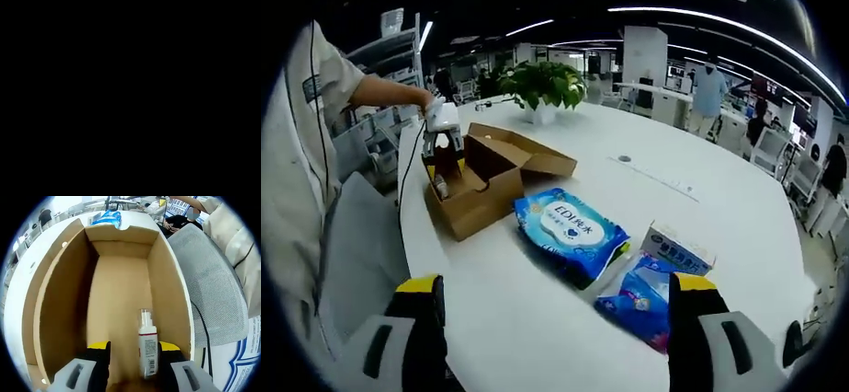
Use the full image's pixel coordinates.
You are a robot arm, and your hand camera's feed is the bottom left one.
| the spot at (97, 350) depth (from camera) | 8 centimetres |
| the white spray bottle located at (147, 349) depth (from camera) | 11 centimetres |
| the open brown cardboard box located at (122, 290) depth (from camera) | 17 centimetres |
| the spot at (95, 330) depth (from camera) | 13 centimetres |
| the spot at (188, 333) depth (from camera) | 7 centimetres |
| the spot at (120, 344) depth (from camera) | 13 centimetres |
